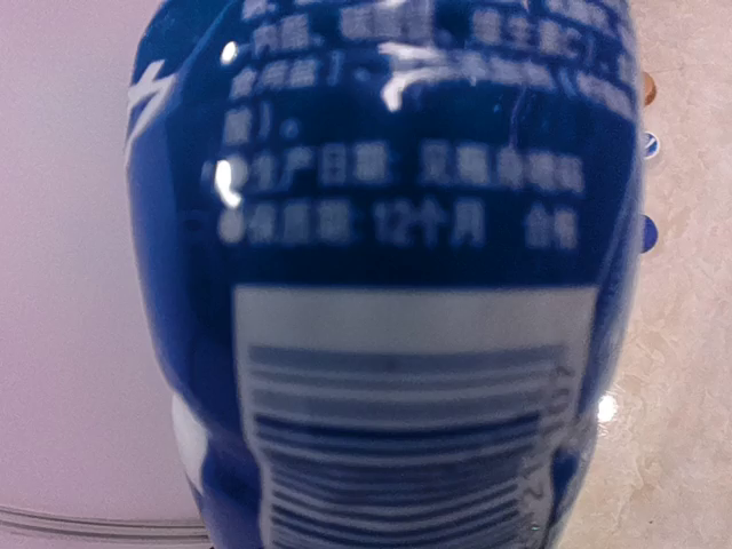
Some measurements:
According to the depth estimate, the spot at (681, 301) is 9.4 inches from the camera.
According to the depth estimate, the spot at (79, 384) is 19.0 inches from the camera.
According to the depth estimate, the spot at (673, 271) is 9.8 inches from the camera.
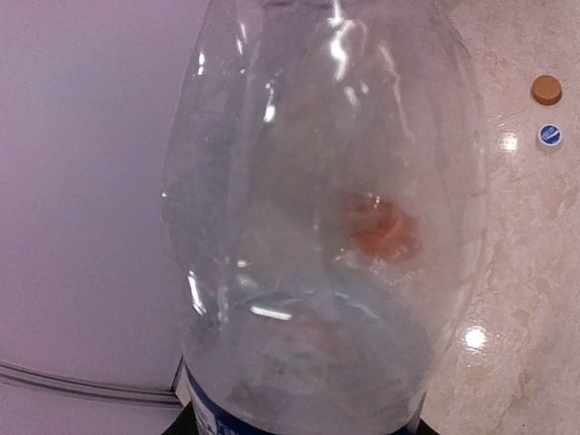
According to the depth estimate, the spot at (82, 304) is 20.3 inches from the camera.
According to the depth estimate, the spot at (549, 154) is 10.5 inches from the camera.
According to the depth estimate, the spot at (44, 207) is 18.0 inches from the camera.
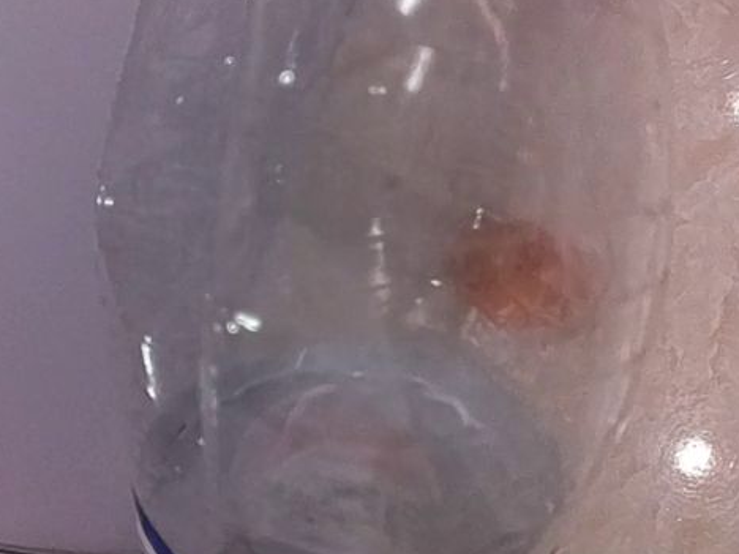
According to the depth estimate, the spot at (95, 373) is 23.1 inches from the camera.
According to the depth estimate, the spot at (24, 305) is 20.6 inches from the camera.
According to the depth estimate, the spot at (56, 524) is 22.3 inches from the camera.
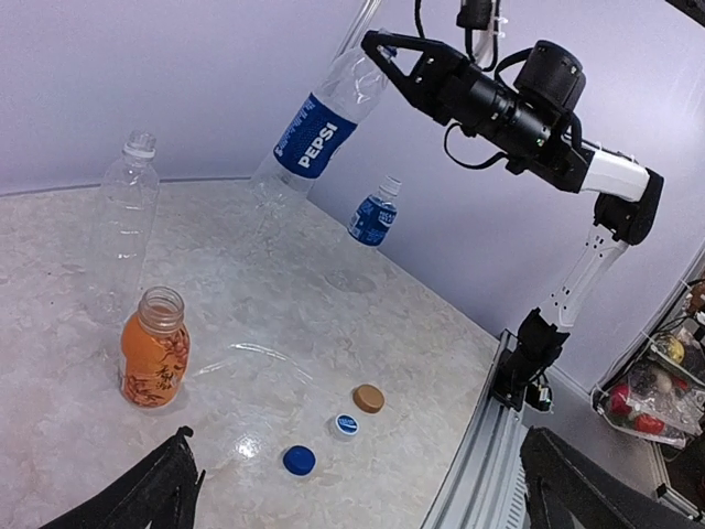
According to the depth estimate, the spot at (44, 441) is 9.0 inches from the camera.
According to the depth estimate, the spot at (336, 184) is 41.4 inches from the camera.
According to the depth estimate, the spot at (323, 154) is 14.7 inches from the camera.
